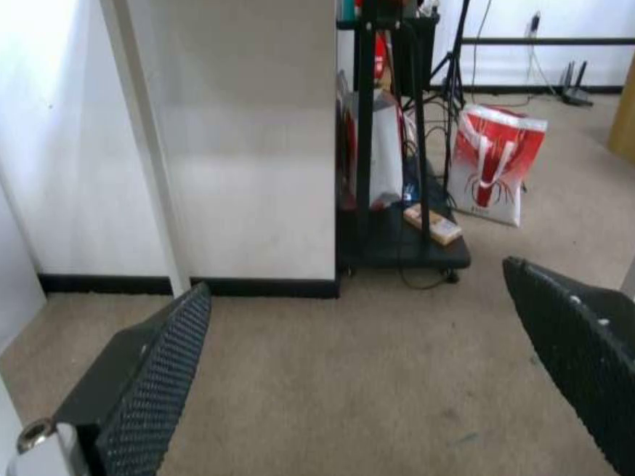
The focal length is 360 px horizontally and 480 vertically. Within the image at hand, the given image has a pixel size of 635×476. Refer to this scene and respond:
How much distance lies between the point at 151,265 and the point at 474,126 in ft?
3.799

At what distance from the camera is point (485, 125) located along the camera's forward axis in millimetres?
1285

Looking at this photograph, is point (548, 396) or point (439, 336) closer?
point (548, 396)

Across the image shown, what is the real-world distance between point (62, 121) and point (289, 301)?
67.8cm

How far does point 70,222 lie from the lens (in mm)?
1008

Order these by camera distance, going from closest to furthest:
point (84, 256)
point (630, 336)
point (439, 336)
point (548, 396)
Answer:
1. point (630, 336)
2. point (548, 396)
3. point (439, 336)
4. point (84, 256)

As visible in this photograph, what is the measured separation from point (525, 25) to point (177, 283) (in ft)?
9.402

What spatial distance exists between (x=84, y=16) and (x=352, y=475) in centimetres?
93.2

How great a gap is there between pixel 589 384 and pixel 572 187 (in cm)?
187.5

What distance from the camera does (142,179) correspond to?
946 mm

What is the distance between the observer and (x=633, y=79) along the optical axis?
1.764 m

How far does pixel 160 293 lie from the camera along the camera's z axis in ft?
3.549

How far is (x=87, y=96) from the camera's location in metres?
0.870

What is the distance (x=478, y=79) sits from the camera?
2.809m

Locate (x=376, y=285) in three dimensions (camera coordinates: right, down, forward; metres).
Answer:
(0.188, 0.114, 1.097)

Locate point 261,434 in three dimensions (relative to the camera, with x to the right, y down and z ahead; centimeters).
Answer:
(-11.7, 31.5, 74.8)

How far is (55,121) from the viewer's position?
897 millimetres

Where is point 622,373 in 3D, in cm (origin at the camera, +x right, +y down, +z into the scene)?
(6.2, 2.0, 6.9)

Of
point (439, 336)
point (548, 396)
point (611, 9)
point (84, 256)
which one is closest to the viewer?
point (548, 396)

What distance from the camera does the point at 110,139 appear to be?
0.909 m

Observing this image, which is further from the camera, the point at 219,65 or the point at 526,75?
the point at 526,75

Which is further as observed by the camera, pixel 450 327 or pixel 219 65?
pixel 450 327

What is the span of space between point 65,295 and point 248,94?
75.8 centimetres
